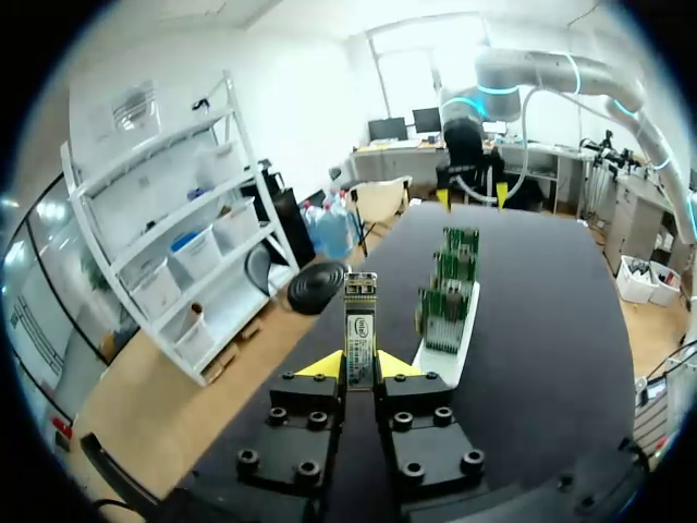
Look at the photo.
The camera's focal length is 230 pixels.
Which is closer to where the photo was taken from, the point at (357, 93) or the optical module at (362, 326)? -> the optical module at (362, 326)
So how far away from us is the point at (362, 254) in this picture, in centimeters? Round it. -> 210 cm
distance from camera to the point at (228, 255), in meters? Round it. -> 1.27 m
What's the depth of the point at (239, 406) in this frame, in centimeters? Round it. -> 101 cm
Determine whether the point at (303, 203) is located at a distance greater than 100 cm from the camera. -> yes
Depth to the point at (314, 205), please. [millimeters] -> 2482 mm
